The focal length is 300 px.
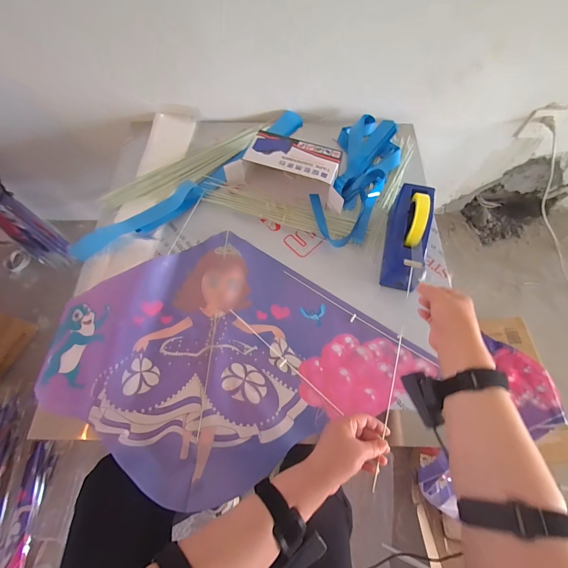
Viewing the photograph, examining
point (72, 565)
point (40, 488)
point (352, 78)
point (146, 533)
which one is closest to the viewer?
point (72, 565)

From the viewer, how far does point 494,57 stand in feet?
2.379

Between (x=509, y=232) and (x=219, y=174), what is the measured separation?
112.6 cm

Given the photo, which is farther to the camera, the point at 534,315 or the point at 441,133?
the point at 534,315

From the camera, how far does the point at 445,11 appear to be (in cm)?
66.4

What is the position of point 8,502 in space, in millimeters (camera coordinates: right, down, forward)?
(-750, 595, 815)

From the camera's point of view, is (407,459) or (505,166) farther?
(505,166)

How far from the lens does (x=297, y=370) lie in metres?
0.559

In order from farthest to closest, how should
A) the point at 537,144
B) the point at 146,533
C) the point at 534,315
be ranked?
the point at 534,315
the point at 537,144
the point at 146,533

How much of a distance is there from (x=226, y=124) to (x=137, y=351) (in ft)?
2.085

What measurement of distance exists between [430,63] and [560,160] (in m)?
0.613

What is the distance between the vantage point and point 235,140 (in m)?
0.790

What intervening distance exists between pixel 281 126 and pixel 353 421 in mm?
727

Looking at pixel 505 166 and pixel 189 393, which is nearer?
pixel 189 393

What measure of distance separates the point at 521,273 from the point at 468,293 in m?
0.222

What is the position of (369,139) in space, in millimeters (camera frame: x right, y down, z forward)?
(222, -376, 777)

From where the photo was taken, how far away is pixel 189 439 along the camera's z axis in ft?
1.664

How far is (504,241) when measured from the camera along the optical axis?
1.162m

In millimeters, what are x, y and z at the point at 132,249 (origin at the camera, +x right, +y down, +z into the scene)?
(-323, -73, 636)

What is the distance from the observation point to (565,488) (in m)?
0.859

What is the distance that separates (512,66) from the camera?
0.747 meters

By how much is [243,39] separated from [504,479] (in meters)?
0.894

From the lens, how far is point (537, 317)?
1.051m
